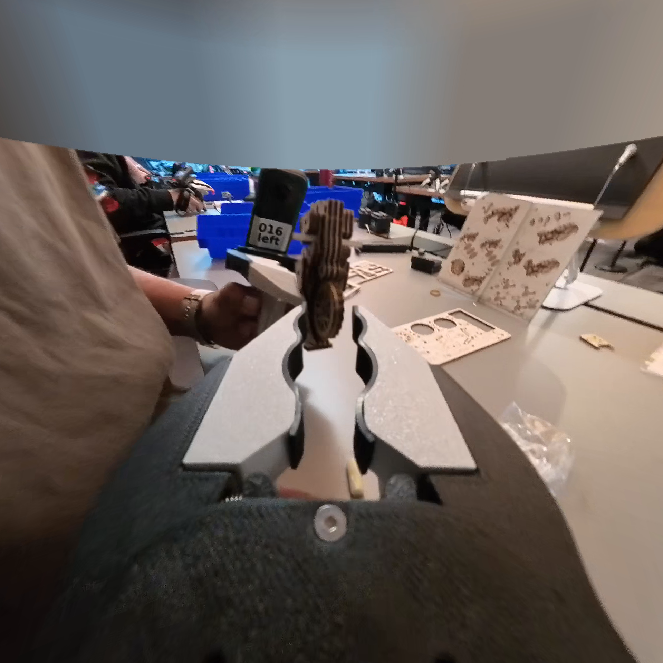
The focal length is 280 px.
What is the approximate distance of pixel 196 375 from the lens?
32.3 cm

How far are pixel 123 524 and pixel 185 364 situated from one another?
0.318 m

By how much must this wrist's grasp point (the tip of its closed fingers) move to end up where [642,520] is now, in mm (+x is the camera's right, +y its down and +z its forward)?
(210, 142, 36)

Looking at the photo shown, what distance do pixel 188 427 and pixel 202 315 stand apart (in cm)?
24.3

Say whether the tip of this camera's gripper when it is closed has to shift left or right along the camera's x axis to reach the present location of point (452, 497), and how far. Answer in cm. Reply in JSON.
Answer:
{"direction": "right", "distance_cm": 2.5}

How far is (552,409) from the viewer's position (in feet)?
0.894

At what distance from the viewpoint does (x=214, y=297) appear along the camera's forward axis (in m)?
0.273

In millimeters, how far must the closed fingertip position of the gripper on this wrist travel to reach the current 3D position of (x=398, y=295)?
373

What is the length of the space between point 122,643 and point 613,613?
0.239 m

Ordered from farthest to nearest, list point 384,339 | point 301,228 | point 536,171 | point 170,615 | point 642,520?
point 536,171
point 642,520
point 301,228
point 384,339
point 170,615

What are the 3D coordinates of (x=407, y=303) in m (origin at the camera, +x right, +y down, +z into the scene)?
(0.130, -0.047, 0.473)

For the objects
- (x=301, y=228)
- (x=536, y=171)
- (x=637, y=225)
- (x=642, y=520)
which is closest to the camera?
(x=301, y=228)

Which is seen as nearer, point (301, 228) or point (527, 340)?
point (301, 228)

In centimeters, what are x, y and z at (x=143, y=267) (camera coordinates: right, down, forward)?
(-71.4, -24.5, 105.8)

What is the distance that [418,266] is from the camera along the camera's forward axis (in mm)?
610

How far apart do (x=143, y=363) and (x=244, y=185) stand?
1638 millimetres

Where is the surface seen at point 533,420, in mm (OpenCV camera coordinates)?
(171, 75, 235)

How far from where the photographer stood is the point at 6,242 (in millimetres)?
128

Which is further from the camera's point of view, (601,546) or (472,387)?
(472,387)

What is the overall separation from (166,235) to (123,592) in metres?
1.197

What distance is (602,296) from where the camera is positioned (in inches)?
19.53

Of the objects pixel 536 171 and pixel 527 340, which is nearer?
pixel 527 340

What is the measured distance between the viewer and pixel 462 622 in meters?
0.040

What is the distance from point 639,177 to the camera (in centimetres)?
34.4

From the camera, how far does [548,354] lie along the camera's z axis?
0.349 m

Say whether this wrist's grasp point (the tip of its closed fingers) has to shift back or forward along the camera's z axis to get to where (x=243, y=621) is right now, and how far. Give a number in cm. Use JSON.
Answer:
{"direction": "back", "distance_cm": 11.3}

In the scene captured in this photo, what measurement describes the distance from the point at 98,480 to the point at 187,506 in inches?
5.06
